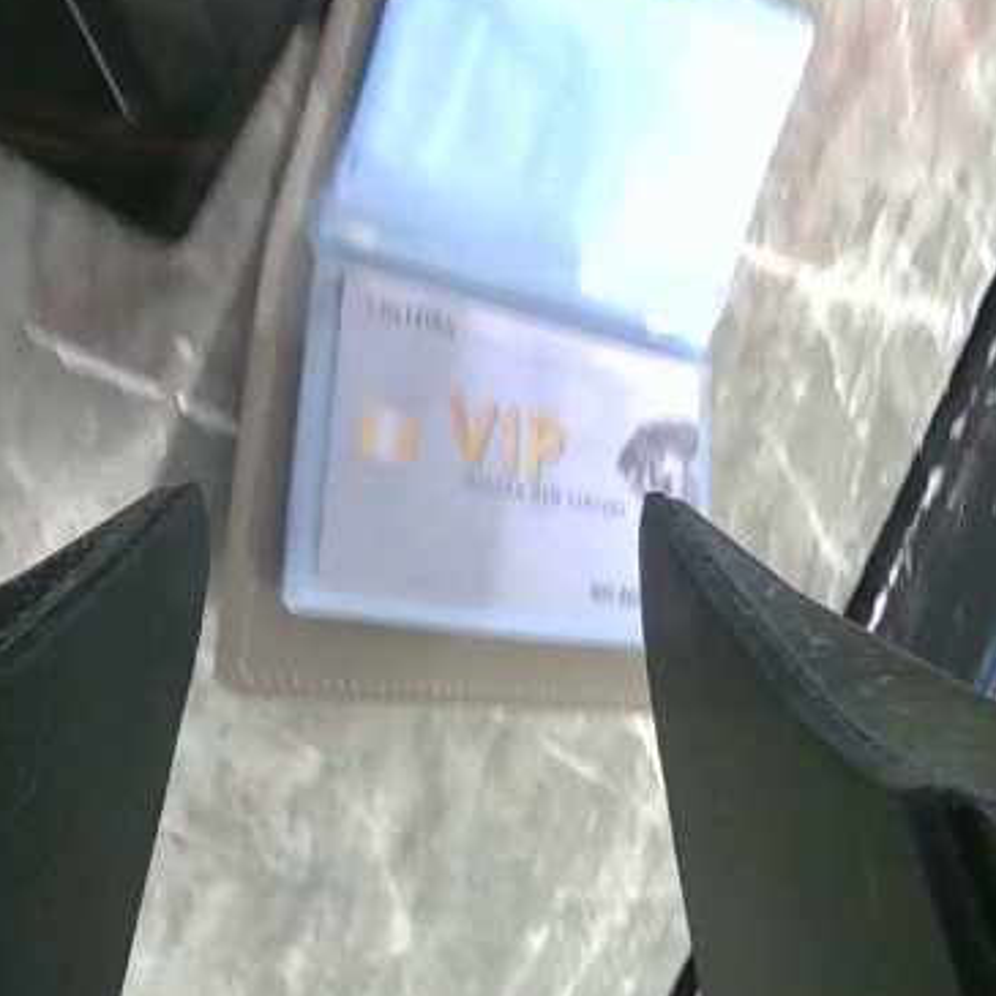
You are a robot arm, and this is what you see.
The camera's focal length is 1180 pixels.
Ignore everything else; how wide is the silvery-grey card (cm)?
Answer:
Probably around 5.7 centimetres.
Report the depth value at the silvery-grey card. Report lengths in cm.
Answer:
It's 21.4 centimetres away.
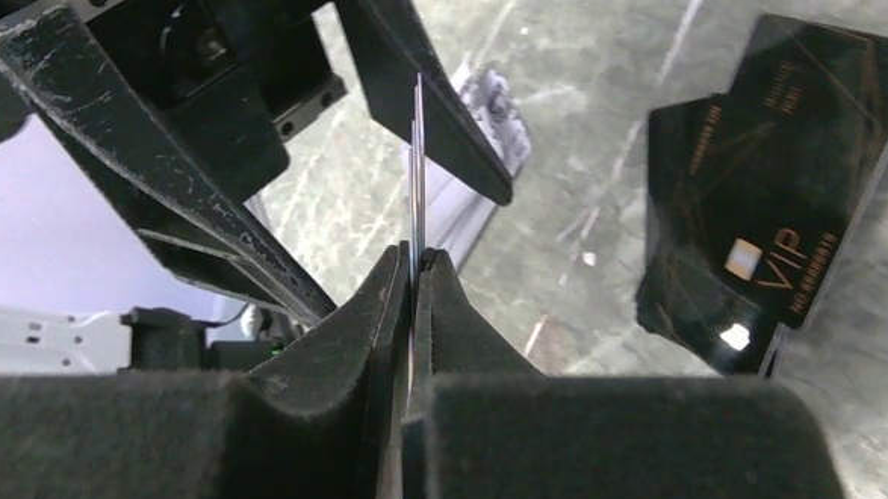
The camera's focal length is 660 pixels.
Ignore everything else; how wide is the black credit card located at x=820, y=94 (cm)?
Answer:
Probably around 5.3 centimetres.
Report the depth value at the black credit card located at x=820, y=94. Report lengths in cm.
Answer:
It's 19.2 centimetres away.
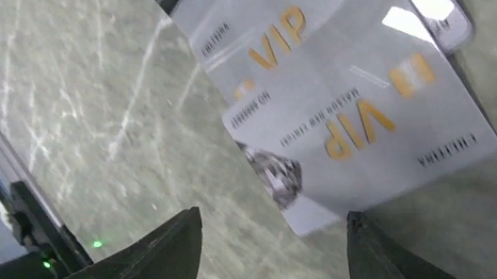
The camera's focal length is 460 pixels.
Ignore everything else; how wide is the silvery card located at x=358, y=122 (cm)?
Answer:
Probably around 5.3 centimetres.
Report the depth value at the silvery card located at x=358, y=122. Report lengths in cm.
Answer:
It's 13.7 centimetres away.
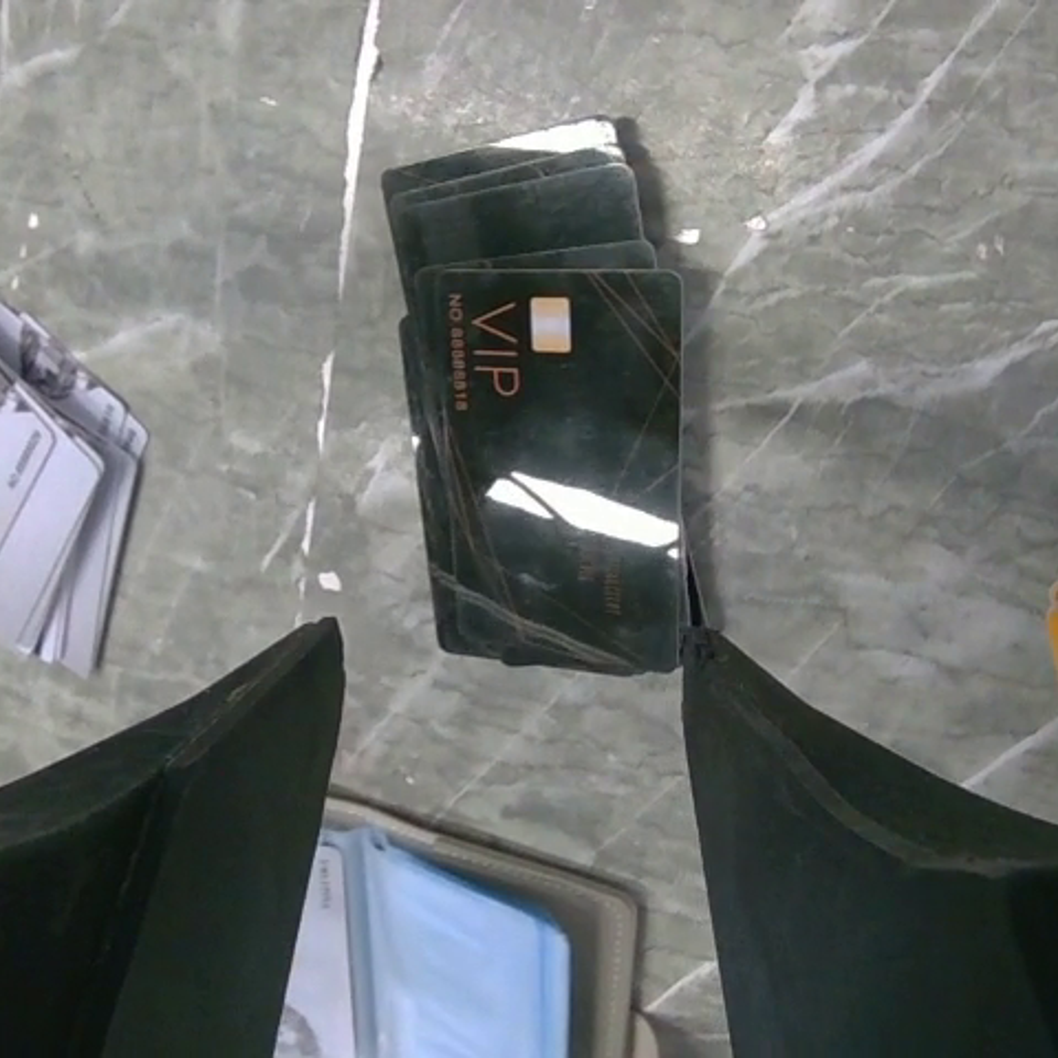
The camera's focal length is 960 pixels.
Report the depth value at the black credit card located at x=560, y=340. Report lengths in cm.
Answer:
It's 19.6 centimetres away.
